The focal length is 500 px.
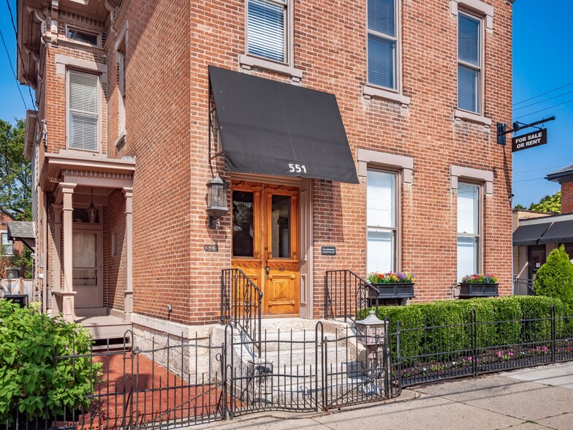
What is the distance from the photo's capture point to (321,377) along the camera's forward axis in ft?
23.8

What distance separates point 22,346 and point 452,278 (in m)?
8.84

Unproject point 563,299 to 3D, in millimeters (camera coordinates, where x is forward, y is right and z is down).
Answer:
(10836, 6057, 1843)

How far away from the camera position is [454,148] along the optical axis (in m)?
11.5

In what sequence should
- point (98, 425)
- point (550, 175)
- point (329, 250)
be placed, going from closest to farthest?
point (98, 425) < point (329, 250) < point (550, 175)

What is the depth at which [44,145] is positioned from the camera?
542 inches

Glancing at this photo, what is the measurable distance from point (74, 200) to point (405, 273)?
9.32 metres

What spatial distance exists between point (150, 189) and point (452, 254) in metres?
6.81

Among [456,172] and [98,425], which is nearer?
[98,425]

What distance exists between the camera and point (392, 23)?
36.1ft

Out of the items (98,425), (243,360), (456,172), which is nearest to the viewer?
(98,425)

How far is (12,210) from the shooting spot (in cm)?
4362

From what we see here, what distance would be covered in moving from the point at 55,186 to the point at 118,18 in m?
4.75

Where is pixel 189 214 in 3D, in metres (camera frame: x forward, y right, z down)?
(8.16, -1.59, -0.01)

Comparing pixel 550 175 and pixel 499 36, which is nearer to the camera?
pixel 499 36

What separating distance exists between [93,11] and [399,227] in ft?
34.2

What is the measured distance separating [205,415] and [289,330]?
2.61 meters

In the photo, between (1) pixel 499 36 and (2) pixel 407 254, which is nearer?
(2) pixel 407 254

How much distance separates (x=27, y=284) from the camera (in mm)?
26266

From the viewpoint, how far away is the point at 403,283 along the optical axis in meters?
9.80

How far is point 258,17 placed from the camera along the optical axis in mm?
9305

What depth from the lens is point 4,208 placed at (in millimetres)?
42875

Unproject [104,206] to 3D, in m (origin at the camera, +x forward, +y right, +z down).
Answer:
(14.18, -5.21, -0.24)
